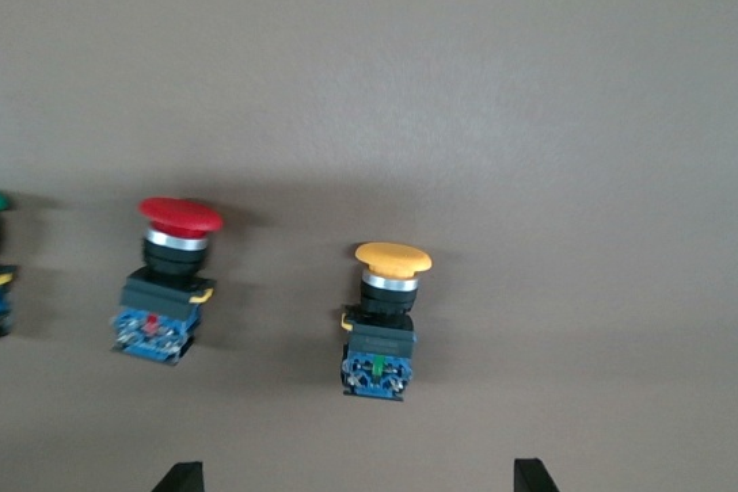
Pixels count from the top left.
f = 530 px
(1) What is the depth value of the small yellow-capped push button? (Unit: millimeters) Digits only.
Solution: 264
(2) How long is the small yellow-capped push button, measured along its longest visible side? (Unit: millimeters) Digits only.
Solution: 36
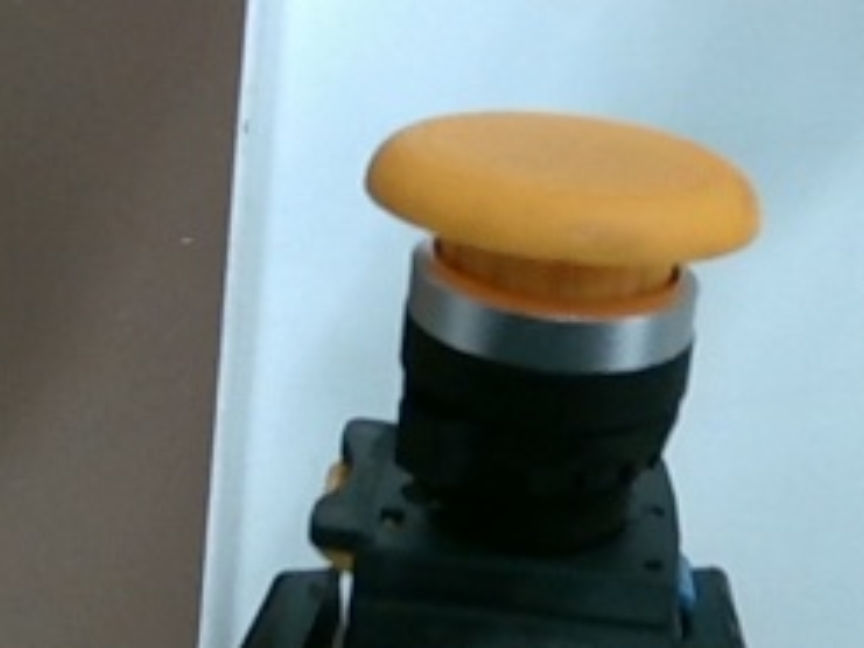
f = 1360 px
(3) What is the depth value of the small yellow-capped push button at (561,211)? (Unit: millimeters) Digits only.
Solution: 134
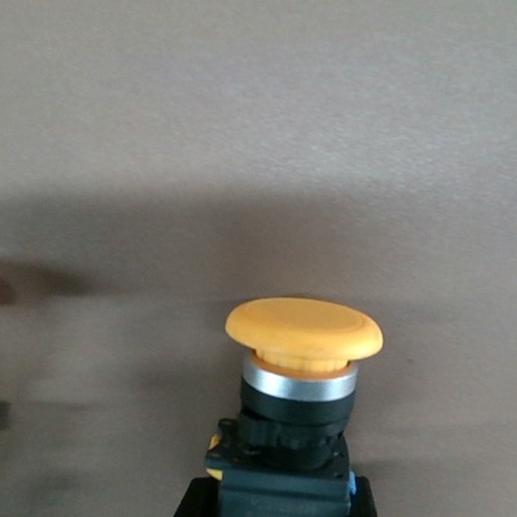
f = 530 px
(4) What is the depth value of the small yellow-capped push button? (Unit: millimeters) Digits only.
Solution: 129
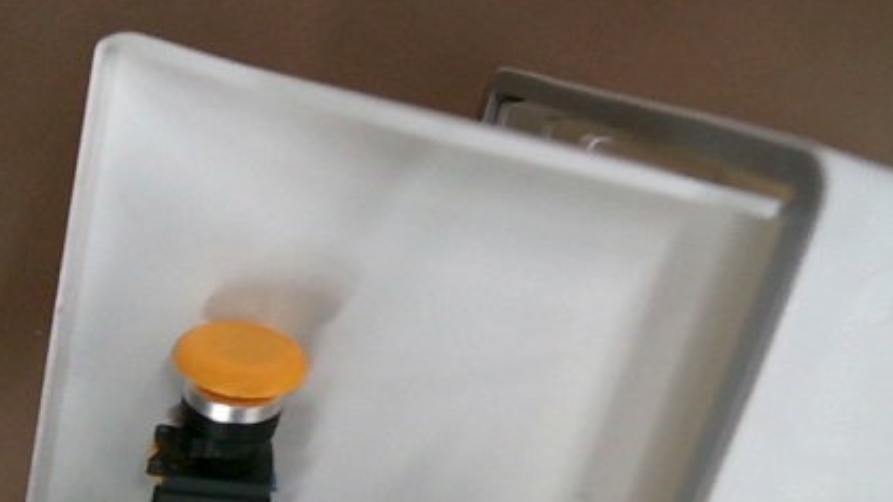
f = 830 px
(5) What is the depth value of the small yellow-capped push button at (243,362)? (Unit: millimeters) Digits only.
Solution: 243
